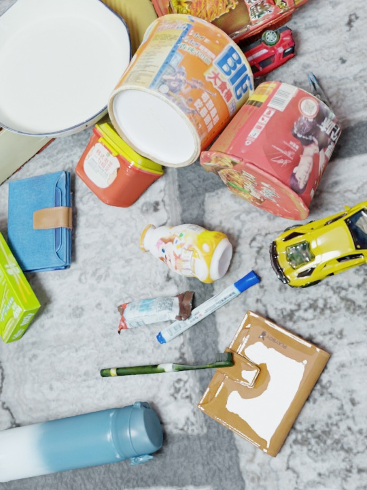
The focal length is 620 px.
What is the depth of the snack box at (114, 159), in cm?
79.8
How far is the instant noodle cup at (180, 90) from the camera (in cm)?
72.3
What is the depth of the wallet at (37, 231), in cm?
85.1
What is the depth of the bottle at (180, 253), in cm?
75.1
